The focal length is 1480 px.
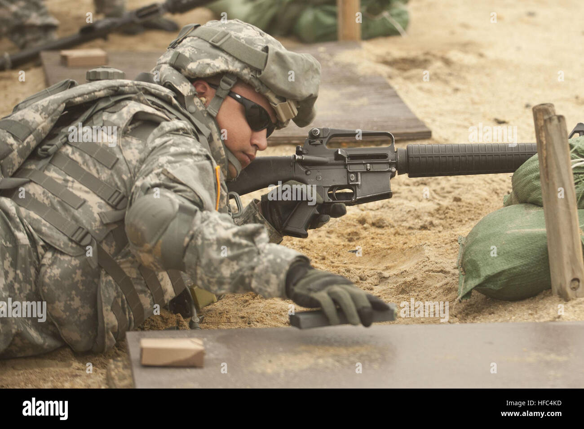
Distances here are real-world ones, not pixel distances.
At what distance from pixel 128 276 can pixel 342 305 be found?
126 cm

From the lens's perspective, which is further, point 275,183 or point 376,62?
point 376,62

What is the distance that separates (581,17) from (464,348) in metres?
13.7

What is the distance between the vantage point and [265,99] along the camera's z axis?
231 inches

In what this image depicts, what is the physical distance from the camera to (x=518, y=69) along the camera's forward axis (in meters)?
14.3

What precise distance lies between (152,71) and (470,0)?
13624 mm

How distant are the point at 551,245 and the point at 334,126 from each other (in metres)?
5.24

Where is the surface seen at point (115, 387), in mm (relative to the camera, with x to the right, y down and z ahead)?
(-549, 537, 4590)

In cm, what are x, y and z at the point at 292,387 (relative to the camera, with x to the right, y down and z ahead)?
(0, 49, 415)

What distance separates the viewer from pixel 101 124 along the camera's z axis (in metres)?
5.18

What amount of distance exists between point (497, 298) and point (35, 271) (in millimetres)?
2030

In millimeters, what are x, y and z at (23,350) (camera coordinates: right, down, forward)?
(-955, 483, 5258)

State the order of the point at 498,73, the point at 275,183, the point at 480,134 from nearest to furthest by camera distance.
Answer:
the point at 275,183 < the point at 480,134 < the point at 498,73

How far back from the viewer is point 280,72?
5727 mm

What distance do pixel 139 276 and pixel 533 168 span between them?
2.03m

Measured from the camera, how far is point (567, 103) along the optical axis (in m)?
12.4

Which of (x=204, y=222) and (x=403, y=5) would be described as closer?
(x=204, y=222)

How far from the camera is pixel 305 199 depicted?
272 inches

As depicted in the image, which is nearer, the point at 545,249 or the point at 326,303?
the point at 326,303

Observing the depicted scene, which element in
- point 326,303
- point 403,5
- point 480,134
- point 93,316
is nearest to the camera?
point 326,303

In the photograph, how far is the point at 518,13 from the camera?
59.4 feet

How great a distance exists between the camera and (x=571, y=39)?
16.1m

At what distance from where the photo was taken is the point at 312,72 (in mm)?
6059
